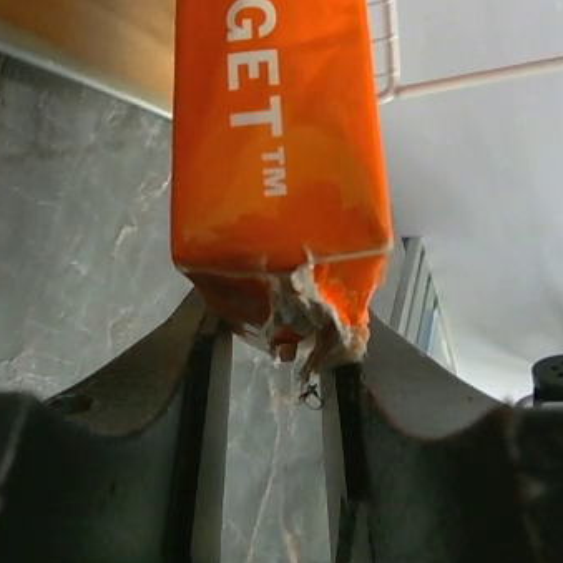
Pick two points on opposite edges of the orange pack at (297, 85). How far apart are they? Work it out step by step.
True span ~ 2.4 cm
Opposite edges: (176, 85), (374, 85)
Apparent span = 374 - 176 = 198 px
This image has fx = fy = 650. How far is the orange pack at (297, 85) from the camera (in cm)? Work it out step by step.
Depth = focal length * true span / apparent span = 650 * 2.4 / 198 = 7.9 cm
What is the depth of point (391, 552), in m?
0.066
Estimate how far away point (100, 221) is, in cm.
19.8
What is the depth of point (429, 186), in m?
0.549
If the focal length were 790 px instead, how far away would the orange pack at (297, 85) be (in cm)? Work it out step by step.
Depth = focal length * true span / apparent span = 790 * 2.4 / 198 = 9.6 cm
